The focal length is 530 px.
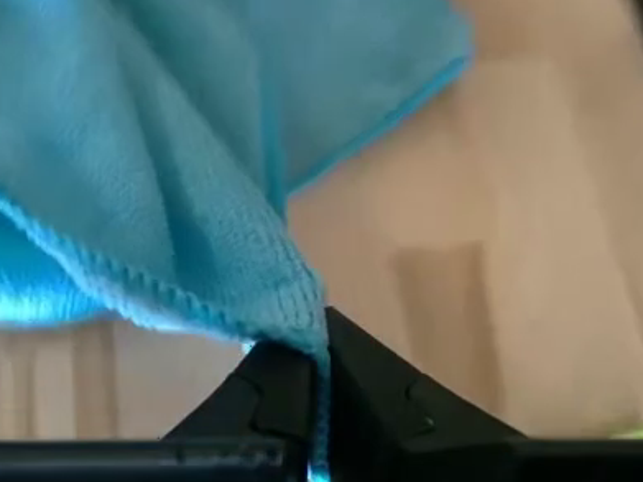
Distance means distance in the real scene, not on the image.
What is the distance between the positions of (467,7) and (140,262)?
0.164 meters

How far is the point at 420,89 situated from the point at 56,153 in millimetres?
119

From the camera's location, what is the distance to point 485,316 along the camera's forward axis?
16.7cm

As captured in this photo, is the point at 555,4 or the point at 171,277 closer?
the point at 171,277

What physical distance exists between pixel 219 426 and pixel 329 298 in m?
0.096

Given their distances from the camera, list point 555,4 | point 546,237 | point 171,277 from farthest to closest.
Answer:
point 555,4
point 546,237
point 171,277

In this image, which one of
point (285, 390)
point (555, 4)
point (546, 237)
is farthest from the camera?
point (555, 4)

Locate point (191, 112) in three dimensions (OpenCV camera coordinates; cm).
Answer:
(-3.3, -3.2, 13.1)

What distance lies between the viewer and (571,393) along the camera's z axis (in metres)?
0.166

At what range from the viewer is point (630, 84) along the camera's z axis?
0.217 metres

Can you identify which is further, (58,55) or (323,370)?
(58,55)

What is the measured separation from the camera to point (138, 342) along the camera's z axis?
0.135 m

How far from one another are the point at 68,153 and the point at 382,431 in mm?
93

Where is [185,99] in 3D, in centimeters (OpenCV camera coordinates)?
(-3.5, -3.6, 13.3)

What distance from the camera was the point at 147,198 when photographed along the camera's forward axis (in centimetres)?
11.6

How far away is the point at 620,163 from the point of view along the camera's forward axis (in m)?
0.202

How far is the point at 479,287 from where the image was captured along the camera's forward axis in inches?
6.67

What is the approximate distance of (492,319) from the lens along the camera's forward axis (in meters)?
0.167

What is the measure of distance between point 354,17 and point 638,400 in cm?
15.2

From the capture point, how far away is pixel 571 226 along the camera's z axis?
0.187 metres

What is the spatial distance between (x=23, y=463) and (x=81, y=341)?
10.9cm

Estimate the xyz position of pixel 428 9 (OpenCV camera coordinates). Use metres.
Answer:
(0.037, -0.082, 0.191)
